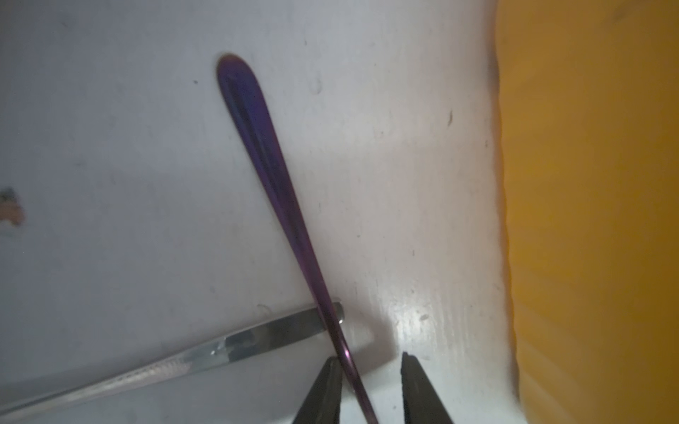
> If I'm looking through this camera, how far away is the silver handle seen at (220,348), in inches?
3.4 in
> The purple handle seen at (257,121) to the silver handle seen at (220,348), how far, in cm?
7.7 cm
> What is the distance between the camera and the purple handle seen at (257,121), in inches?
3.1 in
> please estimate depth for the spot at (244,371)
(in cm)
9.0 cm
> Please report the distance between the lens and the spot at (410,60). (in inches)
3.6 in
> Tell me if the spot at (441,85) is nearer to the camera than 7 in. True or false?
true
